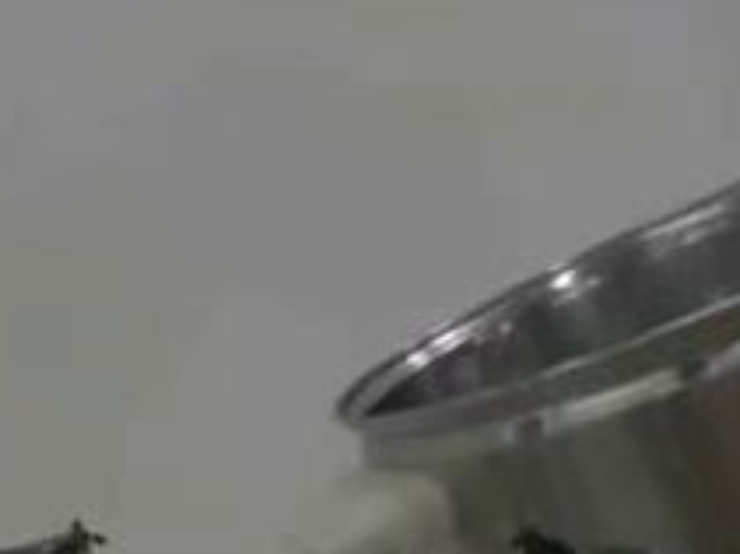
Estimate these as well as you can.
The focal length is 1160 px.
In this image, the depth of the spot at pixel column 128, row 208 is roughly 728 mm.
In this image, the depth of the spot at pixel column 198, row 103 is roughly 739 mm.
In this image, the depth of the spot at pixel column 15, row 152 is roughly 709 mm.
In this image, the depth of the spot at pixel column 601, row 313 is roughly 559 mm.
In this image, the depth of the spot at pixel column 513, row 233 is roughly 793 mm.
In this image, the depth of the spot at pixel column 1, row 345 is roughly 707 mm.
